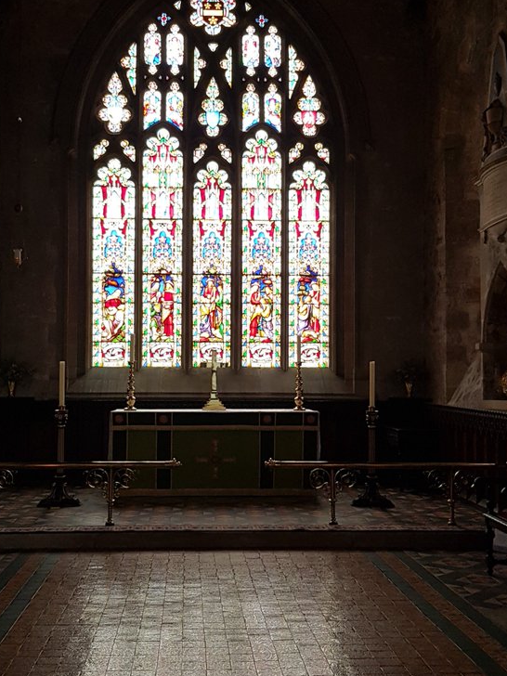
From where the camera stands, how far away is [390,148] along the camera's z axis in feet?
37.4

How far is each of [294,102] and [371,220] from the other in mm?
1882

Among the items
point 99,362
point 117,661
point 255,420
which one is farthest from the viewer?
point 99,362

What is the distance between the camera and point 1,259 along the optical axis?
1091 cm

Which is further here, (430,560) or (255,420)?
(255,420)

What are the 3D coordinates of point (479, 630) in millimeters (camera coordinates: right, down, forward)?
(1199, 1554, 4761)

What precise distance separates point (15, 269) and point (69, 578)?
5.95m

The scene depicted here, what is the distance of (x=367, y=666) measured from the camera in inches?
164

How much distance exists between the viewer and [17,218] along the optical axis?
36.0ft

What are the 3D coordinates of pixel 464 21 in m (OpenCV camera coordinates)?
(2.33, -3.49, 9.78)

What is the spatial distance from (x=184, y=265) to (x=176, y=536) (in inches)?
200

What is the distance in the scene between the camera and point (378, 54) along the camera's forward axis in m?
11.4

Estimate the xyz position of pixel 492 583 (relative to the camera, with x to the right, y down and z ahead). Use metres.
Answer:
(1.55, 1.59, 5.80)

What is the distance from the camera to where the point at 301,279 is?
11.5 meters

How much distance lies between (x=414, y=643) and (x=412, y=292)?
23.7ft

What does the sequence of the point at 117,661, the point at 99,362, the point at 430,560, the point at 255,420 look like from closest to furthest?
1. the point at 117,661
2. the point at 430,560
3. the point at 255,420
4. the point at 99,362

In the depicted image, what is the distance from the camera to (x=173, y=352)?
11.3 meters

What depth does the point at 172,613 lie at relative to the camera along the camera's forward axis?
501 centimetres

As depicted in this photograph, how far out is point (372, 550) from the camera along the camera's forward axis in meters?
6.88

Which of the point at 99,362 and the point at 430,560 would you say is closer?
the point at 430,560

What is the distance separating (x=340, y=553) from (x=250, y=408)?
423cm

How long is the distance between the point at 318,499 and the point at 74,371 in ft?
12.1
